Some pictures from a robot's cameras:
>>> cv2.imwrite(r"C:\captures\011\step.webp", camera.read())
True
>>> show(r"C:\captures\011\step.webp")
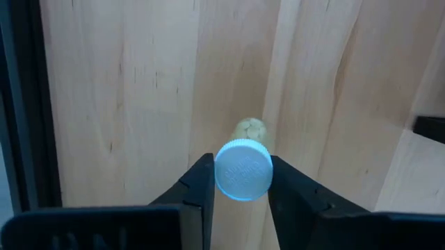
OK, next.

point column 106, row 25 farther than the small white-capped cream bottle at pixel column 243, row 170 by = 0.043m
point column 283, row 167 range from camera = 0.088m
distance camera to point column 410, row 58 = 0.134m
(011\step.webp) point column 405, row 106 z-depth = 0.142m
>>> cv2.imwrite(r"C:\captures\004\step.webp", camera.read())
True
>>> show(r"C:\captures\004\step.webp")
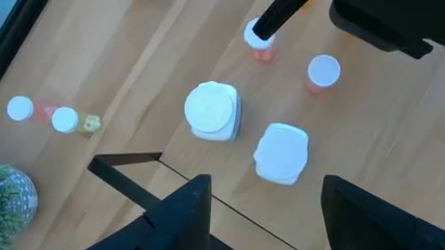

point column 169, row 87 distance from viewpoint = 0.414m
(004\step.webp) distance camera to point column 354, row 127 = 0.333m
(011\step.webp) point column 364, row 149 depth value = 0.152m
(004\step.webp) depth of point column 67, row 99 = 0.434m
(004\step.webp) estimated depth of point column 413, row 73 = 0.328m
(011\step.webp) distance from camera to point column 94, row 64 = 0.146m
